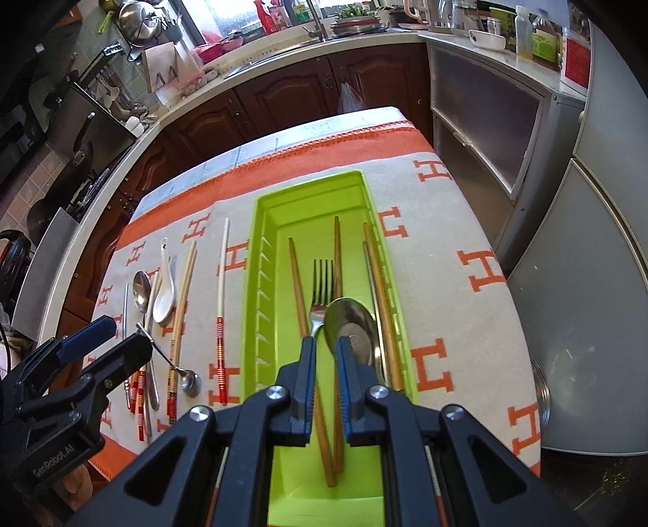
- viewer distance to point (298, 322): 21.9cm
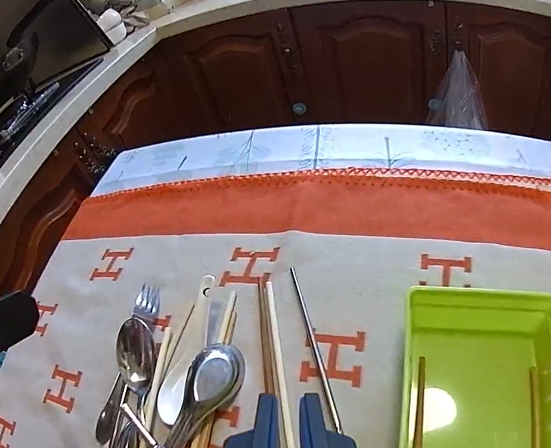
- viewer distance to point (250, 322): 29.5cm
